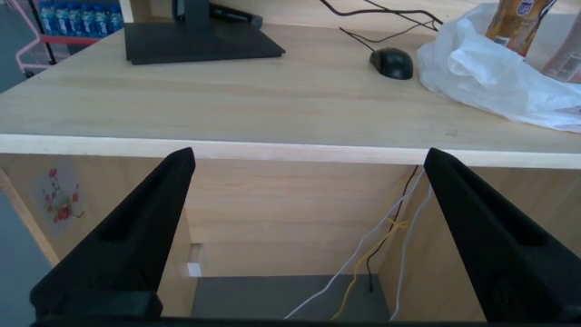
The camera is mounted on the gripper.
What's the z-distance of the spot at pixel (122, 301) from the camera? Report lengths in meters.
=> Approximately 0.065 m.
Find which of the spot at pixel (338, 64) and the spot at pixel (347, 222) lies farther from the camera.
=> The spot at pixel (347, 222).
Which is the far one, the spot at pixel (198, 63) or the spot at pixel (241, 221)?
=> The spot at pixel (241, 221).
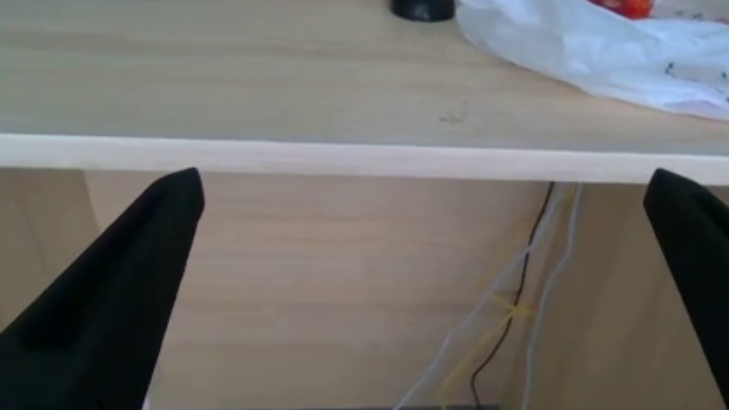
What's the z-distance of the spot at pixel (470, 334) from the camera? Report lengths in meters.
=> Approximately 1.042 m.
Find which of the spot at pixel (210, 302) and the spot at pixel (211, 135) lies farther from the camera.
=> The spot at pixel (210, 302).
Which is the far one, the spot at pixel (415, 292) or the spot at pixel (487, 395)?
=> The spot at pixel (487, 395).
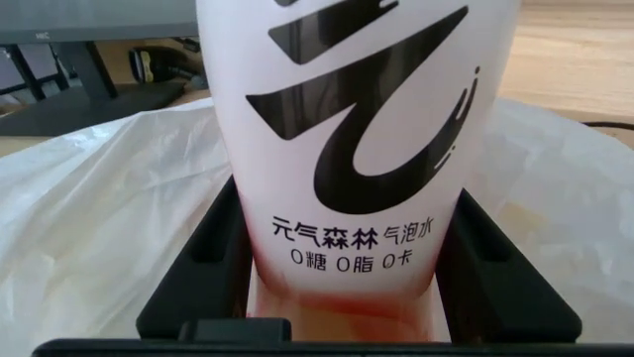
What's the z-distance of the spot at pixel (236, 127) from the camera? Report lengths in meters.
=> Approximately 0.064 m.
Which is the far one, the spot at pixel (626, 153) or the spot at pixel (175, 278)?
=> The spot at pixel (626, 153).
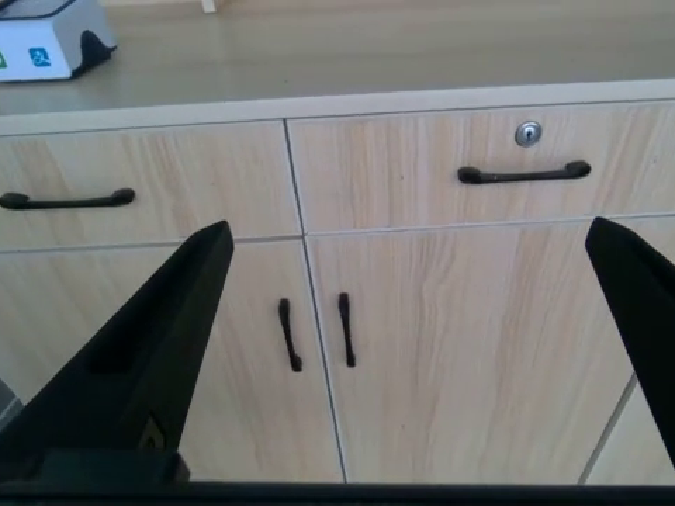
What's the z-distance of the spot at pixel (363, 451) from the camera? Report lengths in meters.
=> Approximately 0.856 m.
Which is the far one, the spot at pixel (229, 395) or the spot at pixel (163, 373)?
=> The spot at pixel (229, 395).
